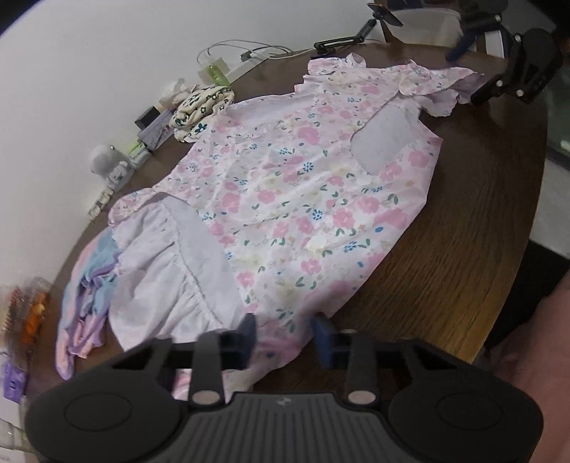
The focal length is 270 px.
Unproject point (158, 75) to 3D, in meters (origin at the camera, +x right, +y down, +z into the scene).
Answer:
(-0.340, -0.490, 0.528)

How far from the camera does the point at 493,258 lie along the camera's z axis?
0.433ft

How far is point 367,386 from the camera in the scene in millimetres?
64

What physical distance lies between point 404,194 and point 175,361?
0.171 meters

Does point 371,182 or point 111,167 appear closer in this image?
point 371,182

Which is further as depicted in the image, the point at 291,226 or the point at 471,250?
the point at 291,226

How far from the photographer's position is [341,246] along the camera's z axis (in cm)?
18.1

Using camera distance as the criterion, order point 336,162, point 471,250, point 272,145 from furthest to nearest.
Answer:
1. point 272,145
2. point 336,162
3. point 471,250

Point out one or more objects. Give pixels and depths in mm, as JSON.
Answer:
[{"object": "white figurine", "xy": [106, 164], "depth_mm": 518}, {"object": "pink floral dress", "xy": [303, 199], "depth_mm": 225}, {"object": "round wooden table", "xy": [480, 221], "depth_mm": 148}, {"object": "pastel striped garment", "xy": [89, 295], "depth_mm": 320}, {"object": "folded cream printed garment", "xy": [201, 106], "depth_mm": 447}]

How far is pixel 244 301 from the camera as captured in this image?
7.79 inches

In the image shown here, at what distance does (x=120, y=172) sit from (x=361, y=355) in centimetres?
70.3

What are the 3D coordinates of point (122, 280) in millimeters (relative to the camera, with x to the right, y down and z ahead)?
(-180, 26, 253)

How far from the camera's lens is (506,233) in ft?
0.437

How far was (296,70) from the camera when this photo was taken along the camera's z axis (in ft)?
1.476

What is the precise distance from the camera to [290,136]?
0.937 ft

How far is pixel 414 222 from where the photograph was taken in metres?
0.173

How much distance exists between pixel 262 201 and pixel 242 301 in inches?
3.81

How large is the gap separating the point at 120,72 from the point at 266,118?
0.502 metres
